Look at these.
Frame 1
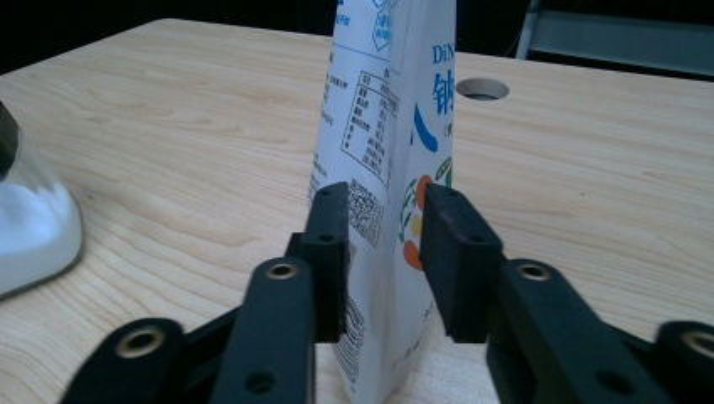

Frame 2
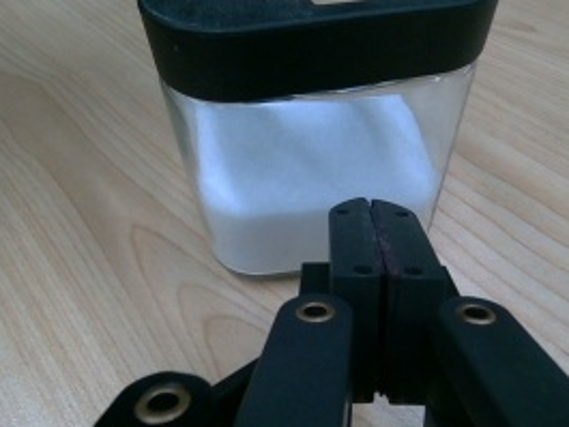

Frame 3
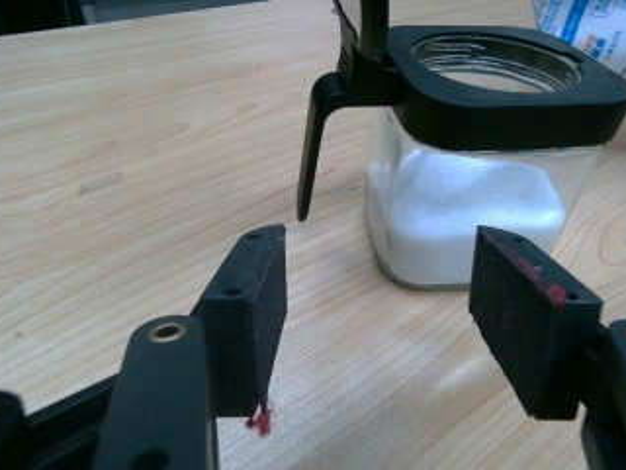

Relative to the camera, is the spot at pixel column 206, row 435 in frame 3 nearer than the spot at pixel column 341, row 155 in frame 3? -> Yes
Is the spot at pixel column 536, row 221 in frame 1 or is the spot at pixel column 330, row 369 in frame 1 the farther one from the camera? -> The spot at pixel column 536, row 221 in frame 1
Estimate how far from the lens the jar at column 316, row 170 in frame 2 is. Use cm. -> 12.0 cm
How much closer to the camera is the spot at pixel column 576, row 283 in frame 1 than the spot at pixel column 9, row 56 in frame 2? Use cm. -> 5.8 cm
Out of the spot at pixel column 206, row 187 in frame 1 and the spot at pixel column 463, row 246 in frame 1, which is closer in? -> The spot at pixel column 463, row 246 in frame 1
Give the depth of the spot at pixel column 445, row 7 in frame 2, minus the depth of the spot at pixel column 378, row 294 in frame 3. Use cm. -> -8.7 cm
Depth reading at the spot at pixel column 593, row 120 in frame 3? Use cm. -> 12.1 cm
